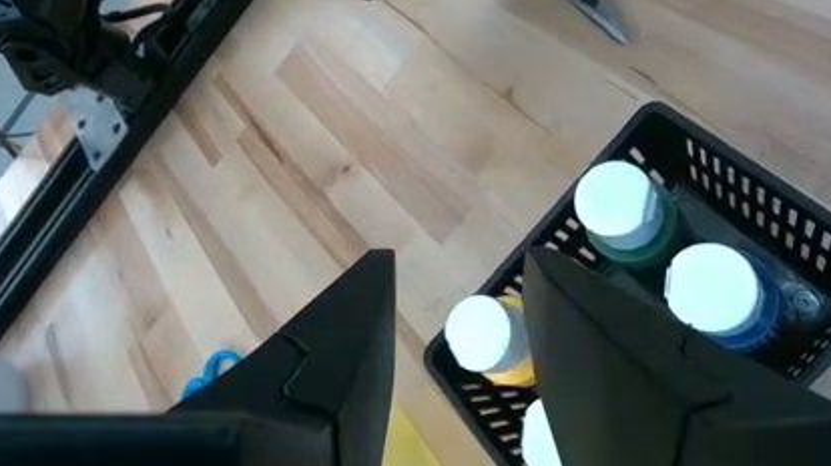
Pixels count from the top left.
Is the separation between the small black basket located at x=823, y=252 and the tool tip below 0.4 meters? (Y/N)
Y.
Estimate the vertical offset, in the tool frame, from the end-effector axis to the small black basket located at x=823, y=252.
Down by 0.061 meters.
